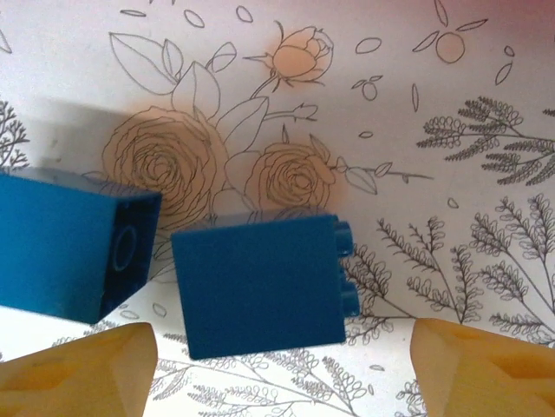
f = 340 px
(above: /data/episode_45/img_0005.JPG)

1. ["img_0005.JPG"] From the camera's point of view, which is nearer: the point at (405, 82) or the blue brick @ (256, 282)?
The blue brick @ (256, 282) is the nearer one.
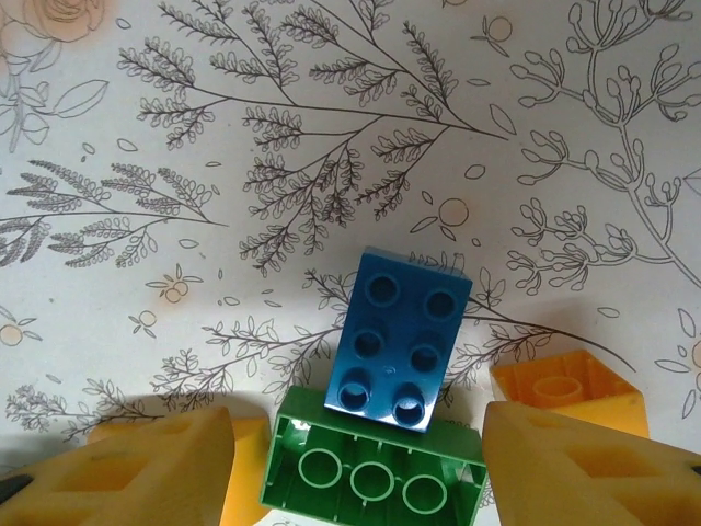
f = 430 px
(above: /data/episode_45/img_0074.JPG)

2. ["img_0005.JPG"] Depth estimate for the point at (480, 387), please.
Somewhere near 6.3 cm.
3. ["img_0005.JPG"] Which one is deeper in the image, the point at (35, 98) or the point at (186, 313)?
I think the point at (35, 98).
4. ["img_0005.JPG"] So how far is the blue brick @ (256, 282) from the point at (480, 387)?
I get 4.9 cm.
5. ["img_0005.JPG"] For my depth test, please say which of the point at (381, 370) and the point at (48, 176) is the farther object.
That would be the point at (381, 370).
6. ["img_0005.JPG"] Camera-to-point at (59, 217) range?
Approximately 7.8 cm.
